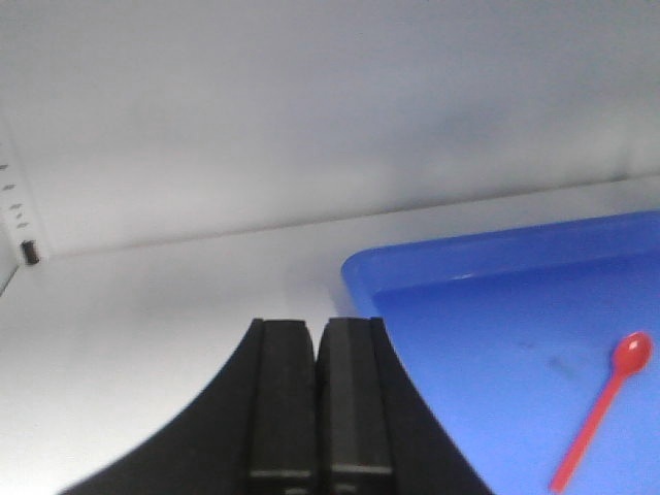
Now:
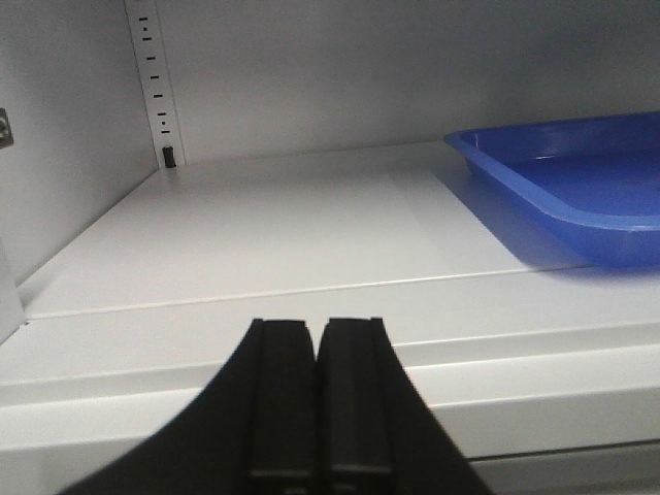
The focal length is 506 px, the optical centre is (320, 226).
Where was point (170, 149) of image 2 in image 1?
[30, 243]
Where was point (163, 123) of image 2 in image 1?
[19, 215]
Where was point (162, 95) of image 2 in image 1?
[14, 185]
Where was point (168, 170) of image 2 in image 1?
[31, 268]
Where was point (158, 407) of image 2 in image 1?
out of view
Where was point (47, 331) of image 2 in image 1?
out of view
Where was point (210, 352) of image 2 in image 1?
out of view
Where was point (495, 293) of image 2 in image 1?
out of view
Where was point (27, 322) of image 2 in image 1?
out of view
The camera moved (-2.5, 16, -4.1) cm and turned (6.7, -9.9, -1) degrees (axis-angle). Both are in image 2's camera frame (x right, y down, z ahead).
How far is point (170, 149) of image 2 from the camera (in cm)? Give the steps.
Match in image 1: (30, 243)
Lens distortion: small
Corrected for the turn = (30, 243) rotated by (-6.7, 9.9, 1) degrees = (134, 295)
Disparity in y = 295 - 149 = 146 px
Pixels from centre = 295 - 226 = 69 px
Depth = (focal length * move down - pixels from centre * move ahead) / disparity = (506 * 16 - 69 * (-4.1)) / 146 = (8096 - (-282.9)) / 146 = 8378.9 / 146 = 57.4 cm
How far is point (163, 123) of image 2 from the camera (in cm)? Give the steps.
Match in image 1: (19, 215)
Lens distortion: small
Corrected for the turn = (19, 215) rotated by (-6.7, 9.9, 1) degrees = (126, 269)
Disparity in y = 269 - 123 = 146 px
Pixels from centre = 269 - 226 = 43 px
Depth = (focal length * move down - pixels from centre * move ahead) / disparity = (506 * 16 - 43 * (-4.1)) / 146 = (8096 - (-176.3)) / 146 = 8272.3 / 146 = 56.7 cm
